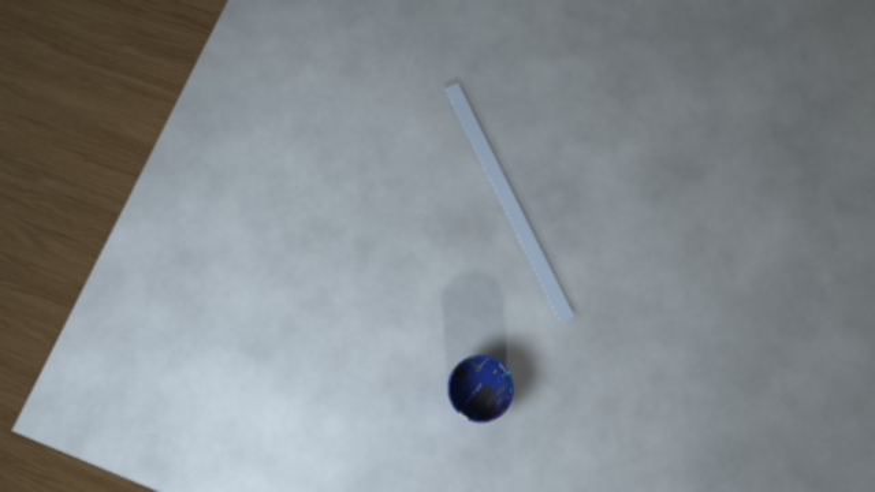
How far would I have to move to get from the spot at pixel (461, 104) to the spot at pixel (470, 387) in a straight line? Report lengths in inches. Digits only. 9.3
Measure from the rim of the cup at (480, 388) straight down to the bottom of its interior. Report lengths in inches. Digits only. 1.2
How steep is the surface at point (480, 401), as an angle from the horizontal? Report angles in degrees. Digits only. 0
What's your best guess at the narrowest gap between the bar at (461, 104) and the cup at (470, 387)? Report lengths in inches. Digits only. 2.4
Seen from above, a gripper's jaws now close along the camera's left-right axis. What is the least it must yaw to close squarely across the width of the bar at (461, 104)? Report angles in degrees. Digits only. 24
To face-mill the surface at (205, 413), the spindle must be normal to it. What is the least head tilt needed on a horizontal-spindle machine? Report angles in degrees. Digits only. 90
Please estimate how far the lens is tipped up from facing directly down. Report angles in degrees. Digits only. 13
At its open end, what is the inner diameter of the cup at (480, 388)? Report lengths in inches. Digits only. 1.8
